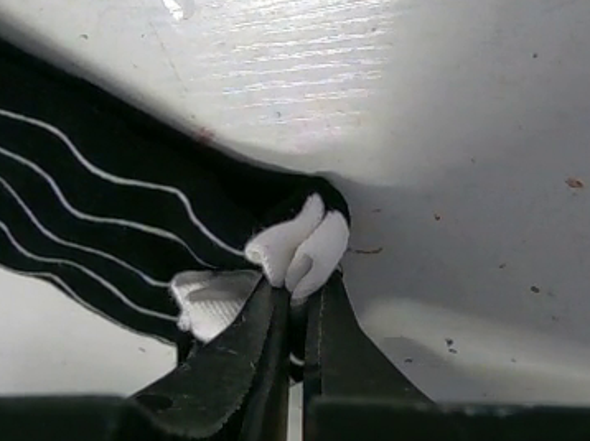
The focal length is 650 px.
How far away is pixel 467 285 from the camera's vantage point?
0.464 ft

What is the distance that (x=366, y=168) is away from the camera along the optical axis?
0.414 ft

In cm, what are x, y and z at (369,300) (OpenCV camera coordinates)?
(1.9, 2.0, 15.9)

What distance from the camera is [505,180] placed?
4.56 inches

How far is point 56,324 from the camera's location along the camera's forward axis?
0.789 ft

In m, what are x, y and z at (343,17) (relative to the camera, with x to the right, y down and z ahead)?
(0.008, -0.033, 0.103)

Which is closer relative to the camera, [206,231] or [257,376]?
[257,376]

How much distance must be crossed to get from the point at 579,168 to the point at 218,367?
0.224 ft

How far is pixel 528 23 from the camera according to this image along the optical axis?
0.093 meters

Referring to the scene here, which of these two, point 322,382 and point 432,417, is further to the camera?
point 322,382

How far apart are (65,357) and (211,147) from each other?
0.531ft

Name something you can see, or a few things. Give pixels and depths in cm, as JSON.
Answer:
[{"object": "striped sock", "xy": [2, 198], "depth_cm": 16.3}, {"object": "counter", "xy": [562, 58], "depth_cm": 9.4}]

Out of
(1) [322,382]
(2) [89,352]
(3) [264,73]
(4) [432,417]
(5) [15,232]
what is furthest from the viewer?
(2) [89,352]

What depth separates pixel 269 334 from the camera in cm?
10.2

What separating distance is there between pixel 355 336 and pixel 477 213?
4.0cm

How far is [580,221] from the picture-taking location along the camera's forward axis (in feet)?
0.382

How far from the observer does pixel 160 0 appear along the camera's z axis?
0.114 metres
